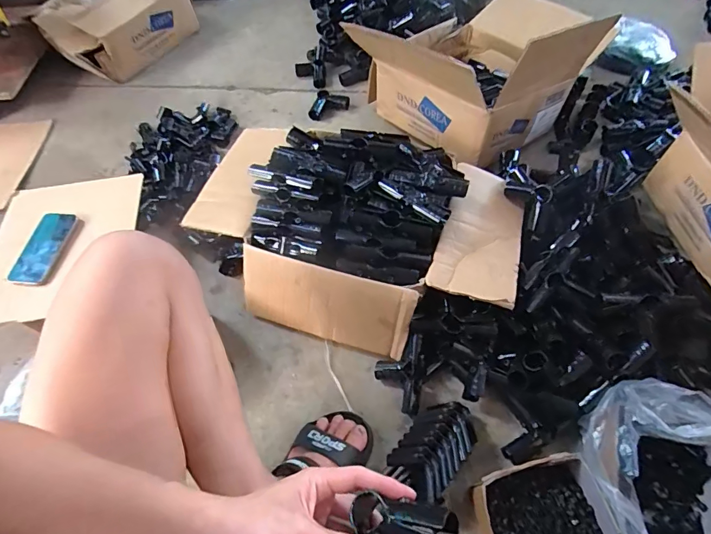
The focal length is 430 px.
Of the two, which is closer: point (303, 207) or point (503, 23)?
point (303, 207)

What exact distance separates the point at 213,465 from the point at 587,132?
38.43 inches

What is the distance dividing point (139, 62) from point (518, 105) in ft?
3.52

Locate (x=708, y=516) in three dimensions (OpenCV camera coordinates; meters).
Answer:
(0.486, 0.343, 0.586)

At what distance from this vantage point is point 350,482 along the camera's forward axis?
0.36 metres

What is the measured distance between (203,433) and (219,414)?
26mm

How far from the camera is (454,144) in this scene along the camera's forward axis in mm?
878

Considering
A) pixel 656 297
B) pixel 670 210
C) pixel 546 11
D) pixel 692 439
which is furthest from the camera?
pixel 546 11

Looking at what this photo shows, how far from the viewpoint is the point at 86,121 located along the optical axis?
1.20m

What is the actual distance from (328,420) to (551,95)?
761mm

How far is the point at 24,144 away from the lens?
3.621 feet

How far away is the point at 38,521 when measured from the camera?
0.31 metres

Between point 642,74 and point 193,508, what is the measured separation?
48.75 inches

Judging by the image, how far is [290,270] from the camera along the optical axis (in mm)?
687

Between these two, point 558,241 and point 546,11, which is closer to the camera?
point 558,241

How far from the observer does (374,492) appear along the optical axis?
0.35 m

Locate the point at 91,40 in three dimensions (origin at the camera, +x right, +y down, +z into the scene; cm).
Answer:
(-68.4, -58.6, 110.4)

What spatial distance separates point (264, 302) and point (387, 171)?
31.4 cm

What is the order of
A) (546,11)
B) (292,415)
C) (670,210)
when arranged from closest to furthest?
(292,415) → (670,210) → (546,11)

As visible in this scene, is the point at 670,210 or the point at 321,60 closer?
the point at 670,210

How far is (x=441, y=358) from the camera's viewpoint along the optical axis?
0.70 metres

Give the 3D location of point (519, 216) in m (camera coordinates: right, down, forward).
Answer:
(0.284, -0.087, 0.738)

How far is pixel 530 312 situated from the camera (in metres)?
0.68
